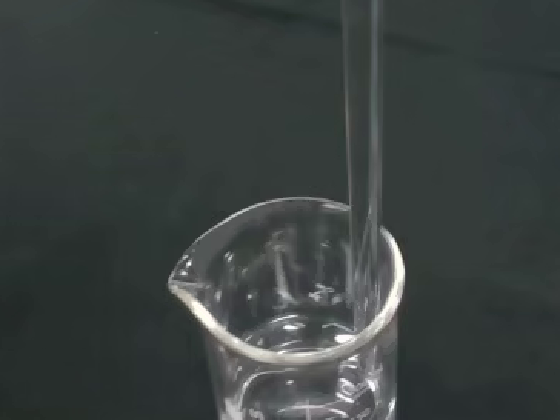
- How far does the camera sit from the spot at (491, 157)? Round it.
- Its depth is about 18 in.
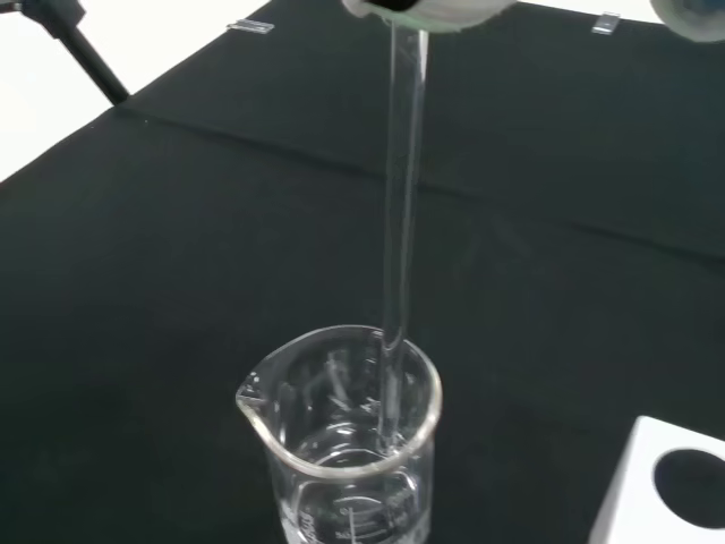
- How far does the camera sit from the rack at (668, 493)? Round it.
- Its depth is about 9 in.
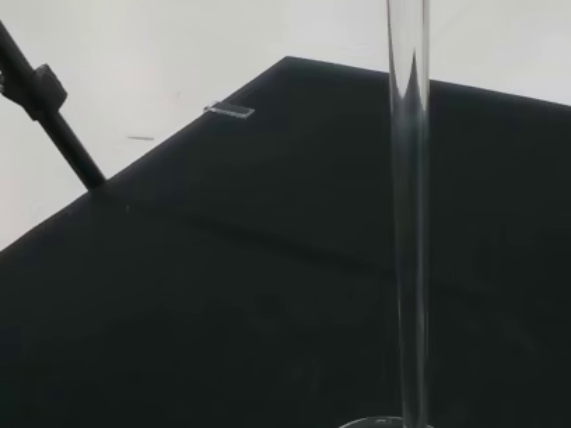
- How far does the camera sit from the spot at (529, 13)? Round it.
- Its depth is about 120 in.
